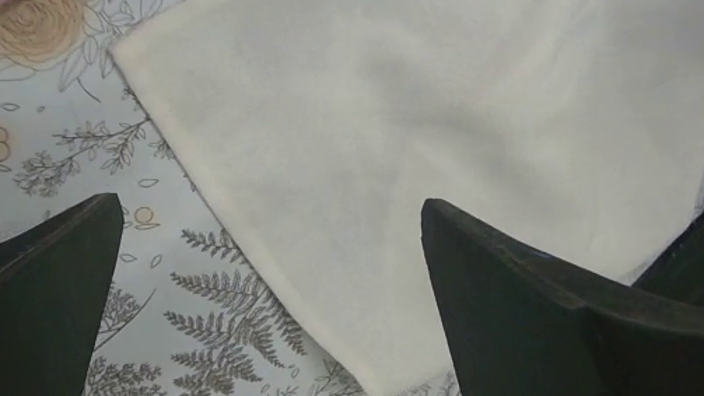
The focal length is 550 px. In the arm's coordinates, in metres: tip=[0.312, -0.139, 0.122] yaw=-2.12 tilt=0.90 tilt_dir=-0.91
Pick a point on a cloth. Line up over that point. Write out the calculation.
Cloth: pixel (501, 42)
Spot straight below the gripper: (180, 174)
Offset right in the picture ≈ 0.173 m
Offset up in the picture ≈ 0.066 m
Picture right, in the arm's axes = (cos(yaw), sin(yaw)) = (cos(-2.12), sin(-2.12)) = (-0.522, -0.853)
Picture up, in the arm's axes = (-sin(yaw), cos(yaw)) = (0.853, -0.522)
Move = offset right × picture right + offset up × picture up = 0.173 × (-0.522, -0.853) + 0.066 × (0.853, -0.522) = (-0.034, -0.182) m
Target = tip + move = (0.312, -0.139) + (-0.034, -0.182) = (0.278, -0.321) m
Distance to move = √((-0.034)² + (-0.182)²) = 0.185 m
Lined up before the move (within 0.02 m)? 0.185 ≥ 0.02, so no
